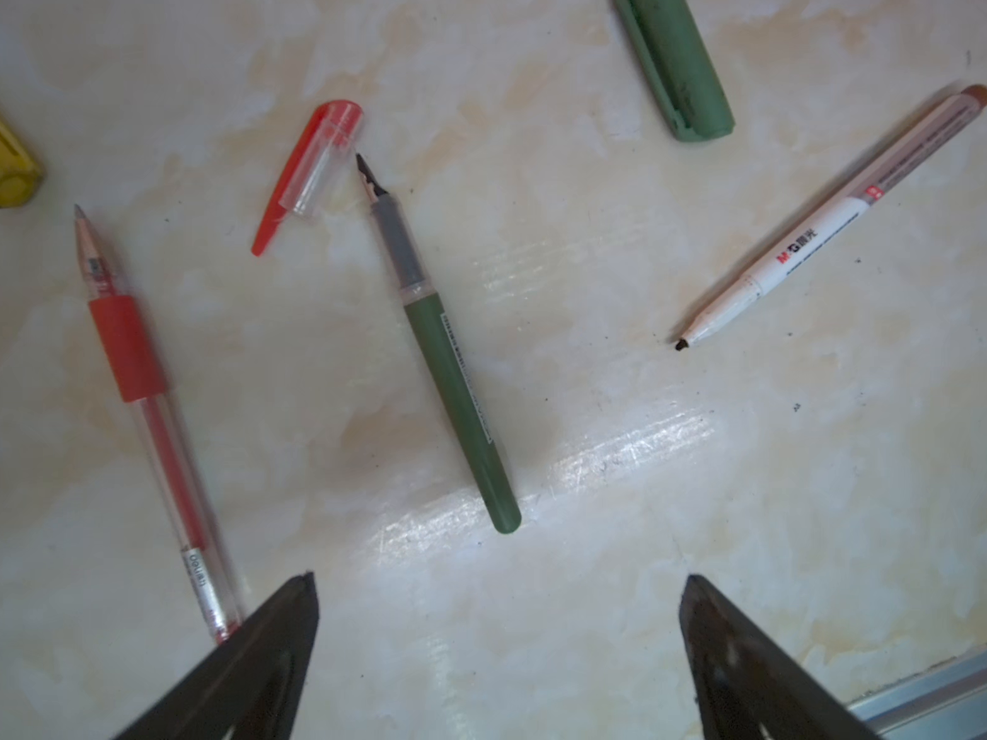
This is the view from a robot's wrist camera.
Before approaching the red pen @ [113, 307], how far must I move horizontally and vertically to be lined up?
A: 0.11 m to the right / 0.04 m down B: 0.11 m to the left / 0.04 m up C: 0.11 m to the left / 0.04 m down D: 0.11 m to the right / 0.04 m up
B
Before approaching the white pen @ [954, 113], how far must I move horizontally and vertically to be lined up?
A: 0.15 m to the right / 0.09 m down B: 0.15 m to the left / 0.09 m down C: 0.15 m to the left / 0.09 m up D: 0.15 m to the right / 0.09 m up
D
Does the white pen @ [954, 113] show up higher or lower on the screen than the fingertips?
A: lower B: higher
B
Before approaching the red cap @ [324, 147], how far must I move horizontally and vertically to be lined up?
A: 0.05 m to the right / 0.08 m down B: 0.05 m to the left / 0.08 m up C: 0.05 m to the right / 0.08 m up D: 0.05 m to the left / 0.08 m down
B
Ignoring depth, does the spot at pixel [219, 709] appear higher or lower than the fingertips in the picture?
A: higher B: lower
B
